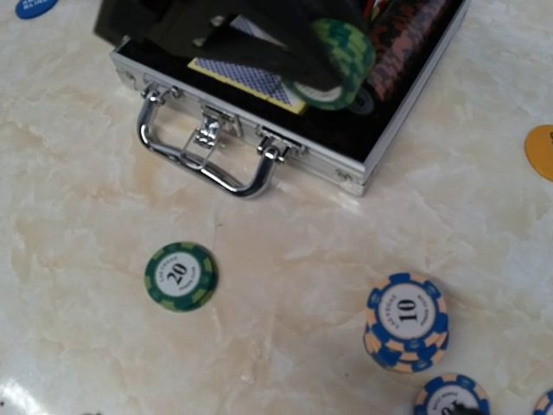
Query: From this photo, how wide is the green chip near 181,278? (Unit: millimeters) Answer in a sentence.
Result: The green chip near 181,278 is roughly 42 millimeters across.
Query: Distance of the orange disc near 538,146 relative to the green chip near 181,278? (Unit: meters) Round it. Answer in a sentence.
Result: The distance of the green chip near 181,278 from the orange disc near 538,146 is about 0.25 meters.
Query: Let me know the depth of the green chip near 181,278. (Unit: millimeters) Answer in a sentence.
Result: The green chip near 181,278 appears at a camera distance of 245 millimeters.
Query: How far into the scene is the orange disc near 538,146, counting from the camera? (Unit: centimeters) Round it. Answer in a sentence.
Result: Looking through the camera, the orange disc near 538,146 is about 27 centimeters away.
